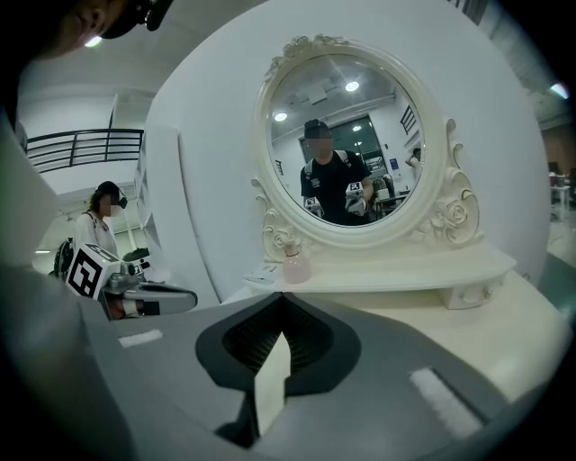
Prompt: What's the depth to the point at (172, 215), in cm?
Response: 72.7 centimetres.

Prompt: At what distance from the camera does the point at (356, 186) appear, in cm?
Response: 34.0 centimetres.

Prompt: Distance of the point at (227, 219) from the lens, in cm?
Response: 62.5 centimetres.

Prompt: Distance of the point at (195, 230) from the lens, in cm?
Response: 84.9 centimetres.

Prompt: Depth of the point at (180, 206) from the viewer, in cm?
Response: 78.2 centimetres.

Prompt: How far away does the point at (345, 119) sit from the point where this was shot, in cm?
Response: 30.2 centimetres.

Prompt: What's the distance from my viewpoint to the point at (232, 278), in cm?
Response: 73.1 centimetres.

